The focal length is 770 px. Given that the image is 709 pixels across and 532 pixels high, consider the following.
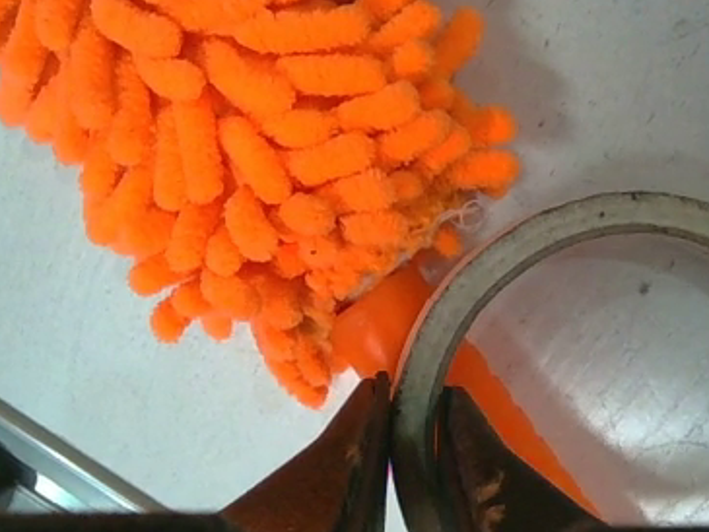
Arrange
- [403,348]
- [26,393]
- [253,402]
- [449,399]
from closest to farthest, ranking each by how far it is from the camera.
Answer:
[449,399] < [403,348] < [253,402] < [26,393]

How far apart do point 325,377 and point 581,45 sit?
0.286ft

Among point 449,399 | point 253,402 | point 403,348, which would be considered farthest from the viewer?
point 253,402

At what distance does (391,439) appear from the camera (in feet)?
0.451

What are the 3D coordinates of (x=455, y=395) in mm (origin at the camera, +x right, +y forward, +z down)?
(18, 131, 22)

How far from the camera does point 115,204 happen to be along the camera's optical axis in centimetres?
15.8

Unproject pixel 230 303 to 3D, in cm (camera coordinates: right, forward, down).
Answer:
(-2.3, 14.7, 0.7)

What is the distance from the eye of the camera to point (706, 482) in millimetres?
168

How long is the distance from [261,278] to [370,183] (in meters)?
0.029

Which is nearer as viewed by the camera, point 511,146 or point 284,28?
point 284,28

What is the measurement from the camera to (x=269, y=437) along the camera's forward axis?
0.663ft

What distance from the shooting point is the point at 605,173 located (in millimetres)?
160

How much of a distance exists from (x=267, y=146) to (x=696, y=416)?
0.110m

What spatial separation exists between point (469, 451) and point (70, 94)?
0.100 metres

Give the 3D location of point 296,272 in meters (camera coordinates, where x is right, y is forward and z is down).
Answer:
(-0.011, 0.150, 0.001)

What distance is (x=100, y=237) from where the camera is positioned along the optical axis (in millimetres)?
164

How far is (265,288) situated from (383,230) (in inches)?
1.03

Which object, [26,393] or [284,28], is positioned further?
[26,393]

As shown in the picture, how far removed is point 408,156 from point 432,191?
0.011 meters

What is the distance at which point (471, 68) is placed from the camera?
164 mm

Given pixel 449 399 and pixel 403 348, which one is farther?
pixel 403 348

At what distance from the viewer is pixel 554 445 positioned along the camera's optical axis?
0.177 meters

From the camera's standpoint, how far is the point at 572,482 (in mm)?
167
